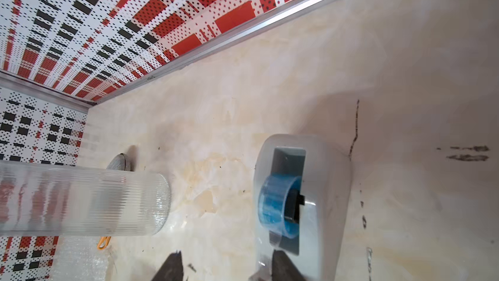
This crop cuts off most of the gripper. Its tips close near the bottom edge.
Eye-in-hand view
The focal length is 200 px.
**The gripper needs to line up with the tape dispenser near 325,196; what side-to-side move does that take (meters)? A rough figure will do.**
0.06 m right

**Give the along-axis distance from the fingertip plane to the tape dispenser near 325,196. I need it in meters. A rough figure will do.**
roughly 0.04 m

